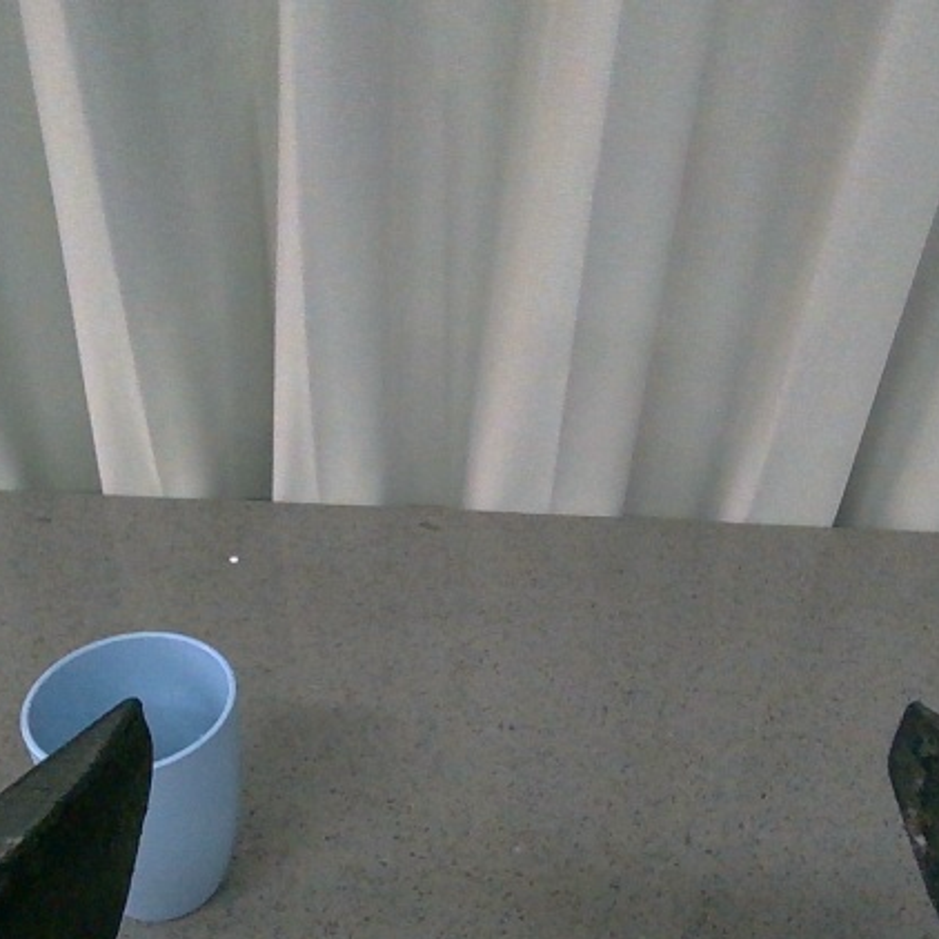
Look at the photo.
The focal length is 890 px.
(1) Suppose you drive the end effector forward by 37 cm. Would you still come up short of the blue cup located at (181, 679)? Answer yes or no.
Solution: No
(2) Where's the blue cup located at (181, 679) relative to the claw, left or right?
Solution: Left
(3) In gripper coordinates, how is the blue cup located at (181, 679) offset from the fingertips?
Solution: Left: 11.4 cm, then down: 16.6 cm, then forward: 21.9 cm
